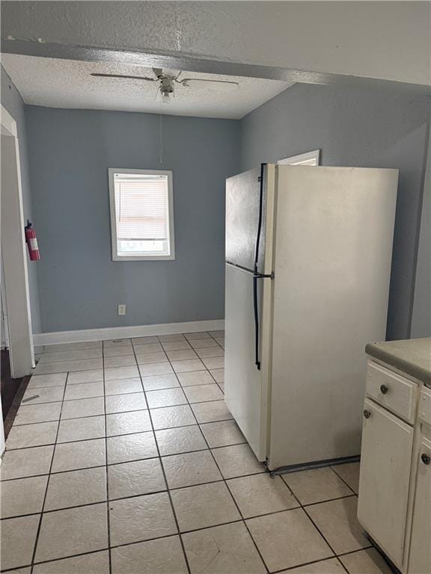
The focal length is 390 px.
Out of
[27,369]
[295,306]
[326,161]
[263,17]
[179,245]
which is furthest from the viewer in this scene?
[179,245]

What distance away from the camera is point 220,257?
4.78m

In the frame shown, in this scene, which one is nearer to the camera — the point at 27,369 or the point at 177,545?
the point at 177,545

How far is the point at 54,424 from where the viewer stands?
2660mm

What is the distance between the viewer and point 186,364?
148 inches

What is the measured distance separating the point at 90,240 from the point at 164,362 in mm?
1607

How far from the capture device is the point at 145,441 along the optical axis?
97.3 inches

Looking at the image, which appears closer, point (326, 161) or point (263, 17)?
point (263, 17)

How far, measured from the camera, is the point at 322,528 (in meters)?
1.78

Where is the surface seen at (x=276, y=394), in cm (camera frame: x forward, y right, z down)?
(210, 33, 58)

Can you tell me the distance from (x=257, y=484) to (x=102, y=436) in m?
1.06

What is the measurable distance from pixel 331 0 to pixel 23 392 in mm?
3225

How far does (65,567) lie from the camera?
1579 millimetres

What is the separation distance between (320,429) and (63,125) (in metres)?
3.76

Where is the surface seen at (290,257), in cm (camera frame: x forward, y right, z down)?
(199, 38, -15)

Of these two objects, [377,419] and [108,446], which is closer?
[377,419]

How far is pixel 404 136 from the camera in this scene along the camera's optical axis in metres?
2.11

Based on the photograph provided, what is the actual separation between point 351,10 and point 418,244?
3.69 ft

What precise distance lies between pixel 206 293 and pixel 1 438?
9.37 ft

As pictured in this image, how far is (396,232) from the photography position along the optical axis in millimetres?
2189

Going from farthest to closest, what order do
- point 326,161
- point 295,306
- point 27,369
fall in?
point 27,369
point 326,161
point 295,306

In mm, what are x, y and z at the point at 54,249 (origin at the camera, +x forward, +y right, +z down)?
(4203, -1727, -407)

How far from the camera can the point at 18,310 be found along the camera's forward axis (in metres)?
3.35
